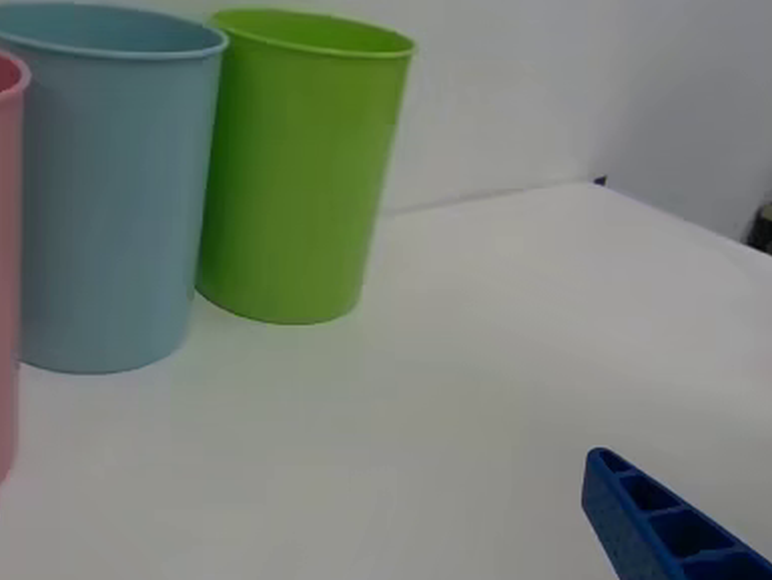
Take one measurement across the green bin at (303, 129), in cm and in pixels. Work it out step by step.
Real size ≈ 26.0 cm
Edges: (250, 317), (316, 16)
Apparent size = √((316 - 250)² + (317 - 16)²) = 308 px
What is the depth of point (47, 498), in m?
0.434
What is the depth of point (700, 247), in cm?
92.4
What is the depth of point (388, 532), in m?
0.437
